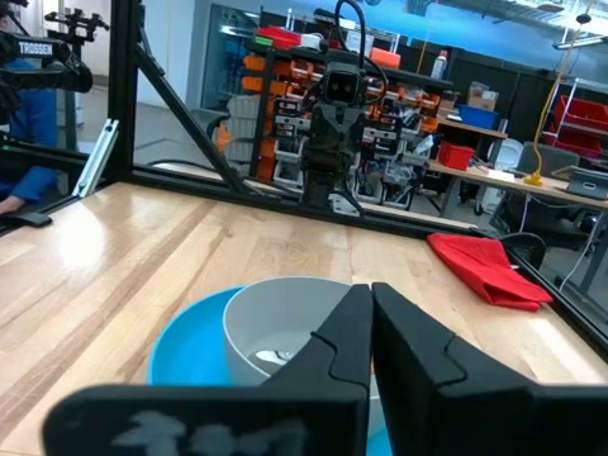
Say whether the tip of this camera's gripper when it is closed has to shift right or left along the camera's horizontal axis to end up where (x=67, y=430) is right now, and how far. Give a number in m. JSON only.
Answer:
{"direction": "left", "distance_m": 0.038}

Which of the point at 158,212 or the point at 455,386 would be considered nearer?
the point at 455,386

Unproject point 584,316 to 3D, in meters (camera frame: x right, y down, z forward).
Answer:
(0.377, 0.118, 0.521)

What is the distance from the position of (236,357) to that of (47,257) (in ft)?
1.012

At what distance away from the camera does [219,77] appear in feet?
16.963

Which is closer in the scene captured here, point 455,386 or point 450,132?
point 455,386

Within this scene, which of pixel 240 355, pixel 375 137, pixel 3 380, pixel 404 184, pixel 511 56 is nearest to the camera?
pixel 240 355

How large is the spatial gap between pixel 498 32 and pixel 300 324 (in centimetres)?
521.5

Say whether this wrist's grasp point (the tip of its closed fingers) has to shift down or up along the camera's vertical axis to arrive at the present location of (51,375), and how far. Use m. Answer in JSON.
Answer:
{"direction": "down", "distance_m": 0.086}

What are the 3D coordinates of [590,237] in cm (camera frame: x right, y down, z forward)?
(200.3, 6.6, 271.0)

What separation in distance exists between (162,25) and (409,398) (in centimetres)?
582.1

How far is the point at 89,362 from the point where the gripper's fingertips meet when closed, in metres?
0.288

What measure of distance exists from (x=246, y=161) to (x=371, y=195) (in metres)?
0.898

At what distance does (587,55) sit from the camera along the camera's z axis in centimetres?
442.5

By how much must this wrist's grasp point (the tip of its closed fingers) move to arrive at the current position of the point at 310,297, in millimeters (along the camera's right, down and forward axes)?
(-10, 45, 270)

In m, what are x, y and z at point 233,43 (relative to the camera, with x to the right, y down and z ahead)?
(-0.848, -2.245, 5.024)

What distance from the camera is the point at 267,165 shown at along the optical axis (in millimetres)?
2604

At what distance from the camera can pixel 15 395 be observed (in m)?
0.276

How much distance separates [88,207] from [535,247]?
0.763 metres

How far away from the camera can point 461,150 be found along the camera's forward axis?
2.267 m

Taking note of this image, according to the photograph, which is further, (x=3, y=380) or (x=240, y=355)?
(x=3, y=380)

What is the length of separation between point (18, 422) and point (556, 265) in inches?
137.49

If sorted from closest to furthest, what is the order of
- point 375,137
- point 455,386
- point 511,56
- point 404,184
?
1. point 455,386
2. point 375,137
3. point 404,184
4. point 511,56

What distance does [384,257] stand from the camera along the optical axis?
2.065ft

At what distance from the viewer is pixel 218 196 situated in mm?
741

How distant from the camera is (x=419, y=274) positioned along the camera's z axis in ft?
1.956

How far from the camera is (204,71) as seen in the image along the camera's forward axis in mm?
5166
